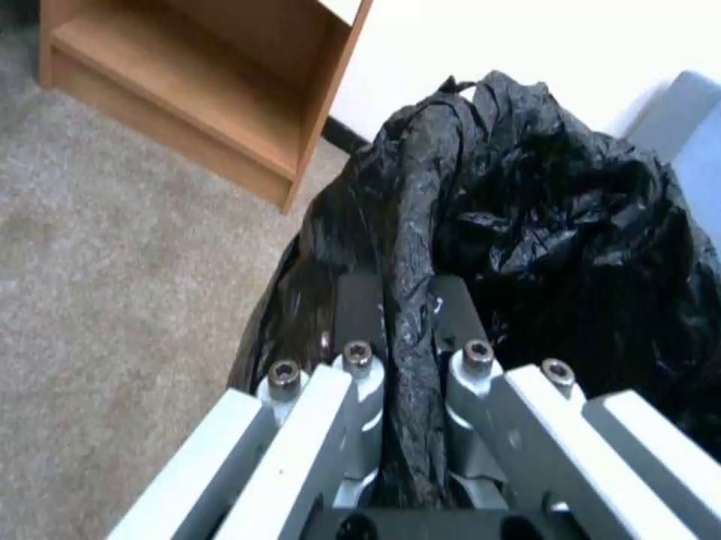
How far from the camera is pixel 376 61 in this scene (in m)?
0.875

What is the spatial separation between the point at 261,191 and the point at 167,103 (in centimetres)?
17.8

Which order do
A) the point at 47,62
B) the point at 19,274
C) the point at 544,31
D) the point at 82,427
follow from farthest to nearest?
the point at 544,31
the point at 47,62
the point at 19,274
the point at 82,427

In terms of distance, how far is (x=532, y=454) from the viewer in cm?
6.9

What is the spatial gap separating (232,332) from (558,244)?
1.272 ft

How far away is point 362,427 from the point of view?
0.275 ft

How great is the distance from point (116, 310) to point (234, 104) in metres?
0.368

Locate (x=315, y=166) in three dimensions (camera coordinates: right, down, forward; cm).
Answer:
(-10.4, -17.6, 84.0)

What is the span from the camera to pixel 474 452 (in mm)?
85

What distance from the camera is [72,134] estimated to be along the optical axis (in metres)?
0.508

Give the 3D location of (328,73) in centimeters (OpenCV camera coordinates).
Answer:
(-5.4, -24.8, 61.5)

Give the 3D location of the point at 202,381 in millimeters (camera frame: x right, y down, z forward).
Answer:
(-180, 97, 414)

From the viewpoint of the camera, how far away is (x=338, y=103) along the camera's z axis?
91.5 centimetres

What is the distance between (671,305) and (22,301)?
53.8 centimetres

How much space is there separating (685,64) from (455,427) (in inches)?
49.46

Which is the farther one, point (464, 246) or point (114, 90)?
point (114, 90)

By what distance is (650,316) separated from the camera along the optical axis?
0.719 feet

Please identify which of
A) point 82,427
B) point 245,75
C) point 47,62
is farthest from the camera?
point 245,75

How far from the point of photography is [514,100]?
175mm

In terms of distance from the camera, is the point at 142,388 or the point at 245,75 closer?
the point at 142,388

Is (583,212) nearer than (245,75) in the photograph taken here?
Yes

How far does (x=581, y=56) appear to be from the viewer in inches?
35.86

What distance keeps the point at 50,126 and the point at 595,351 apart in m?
0.662
